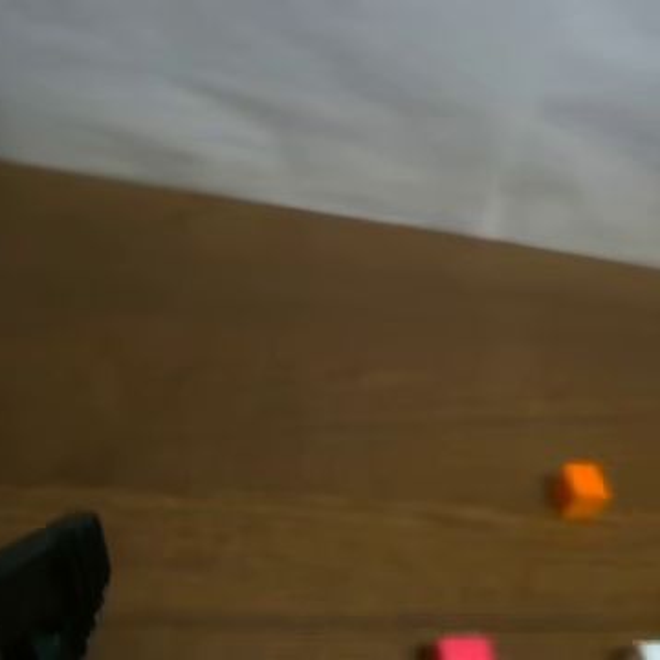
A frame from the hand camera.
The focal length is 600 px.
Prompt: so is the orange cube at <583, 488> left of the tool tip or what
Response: no

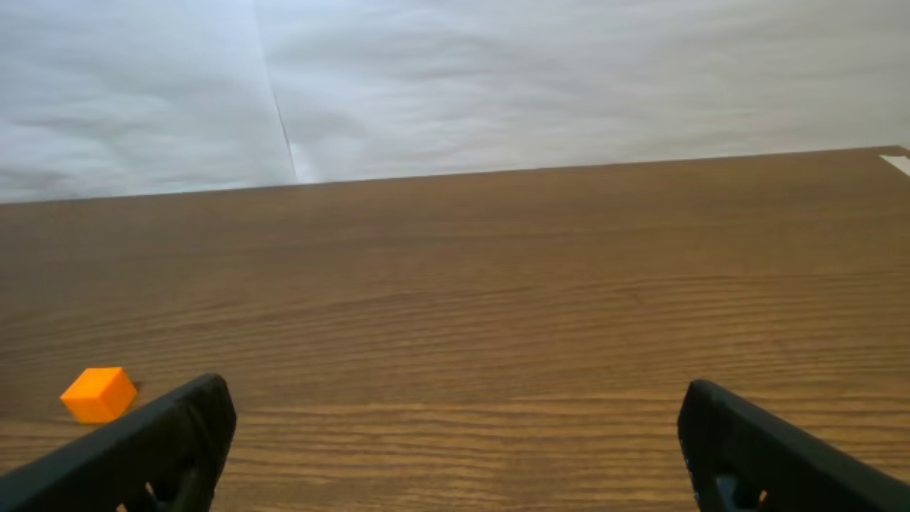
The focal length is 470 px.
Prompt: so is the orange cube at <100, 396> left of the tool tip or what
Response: yes

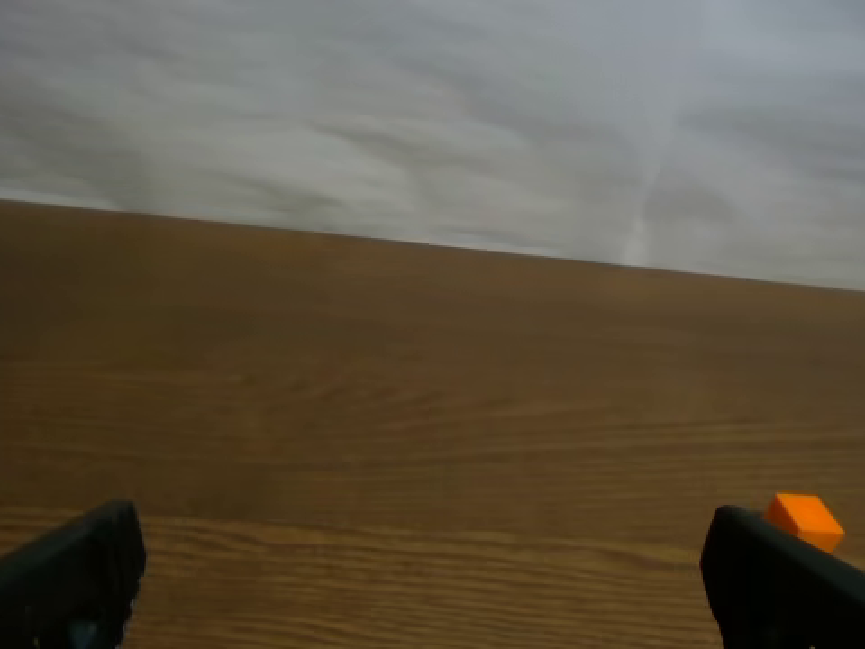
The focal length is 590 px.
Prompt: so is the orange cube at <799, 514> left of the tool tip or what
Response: no

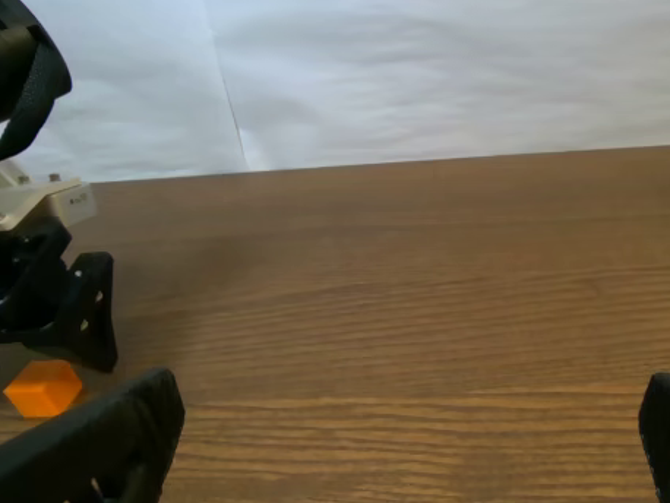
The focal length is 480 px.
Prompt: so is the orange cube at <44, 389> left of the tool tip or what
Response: yes

